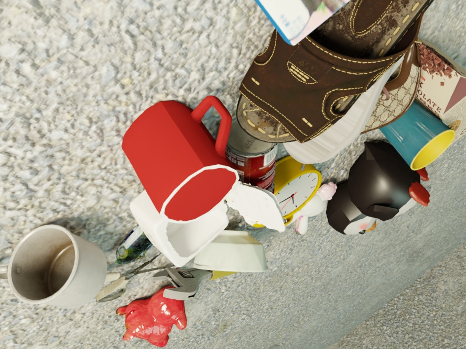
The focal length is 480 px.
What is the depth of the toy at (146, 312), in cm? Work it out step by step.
Opposite edges: (122, 337), (185, 308)
Physical size ≈ 11.2 cm
Apparent size = sqrt((185 - 122)^2 + (337 - 308)^2) = 69 px
Depth = focal length * physical size / apparent size = 480 * 11.2 / 69 = 77.9 cm
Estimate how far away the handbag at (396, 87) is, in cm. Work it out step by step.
Opposite edges: (418, 47), (361, 132)
Physical size ≈ 13.4 cm
Apparent size = sqrt((418 - 361)^2 + (132 - 47)^2) = 102 px
Depth = focal length * physical size / apparent size = 480 * 13.4 / 102 = 63.1 cm
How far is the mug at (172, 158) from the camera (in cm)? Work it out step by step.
Opposite edges: (179, 101), (179, 221)
Physical size ≈ 12.3 cm
Apparent size = 221 - 101 = 120 px
Depth = focal length * physical size / apparent size = 480 * 12.3 / 120 = 49.2 cm
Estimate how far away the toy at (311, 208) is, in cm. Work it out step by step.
Opposite edges: (334, 183), (294, 229)
Physical size ≈ 10.9 cm
Apparent size = sqrt((334 - 294)^2 + (229 - 183)^2) = 61 px
Depth = focal length * physical size / apparent size = 480 * 10.9 / 61 = 85.8 cm
